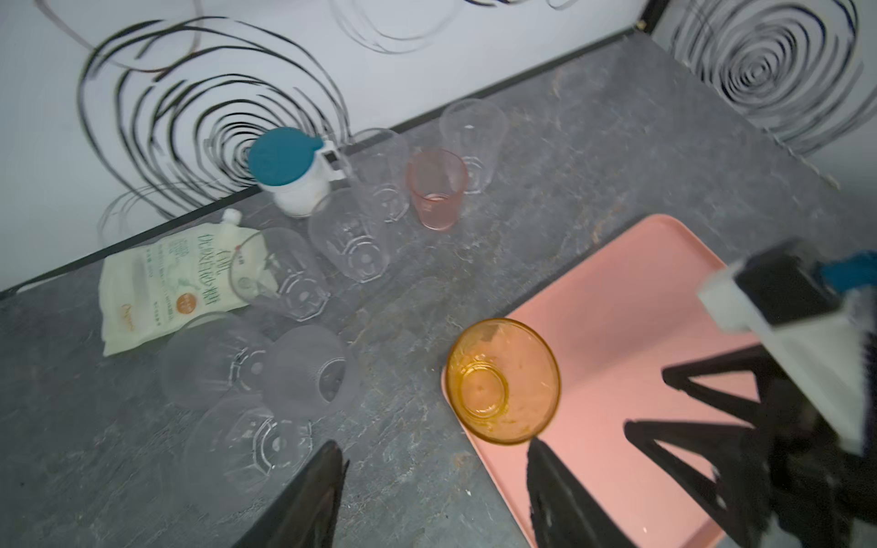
Please estimate how far the mug at x=294, y=175 lies ahead of the gripper tips along its pointing axis. A rough figure will do. Tell me briefly.
Looks like 33 centimeters.
Can you see if the mug at x=294, y=175 is left of the fingertips? (yes/no)
Yes.
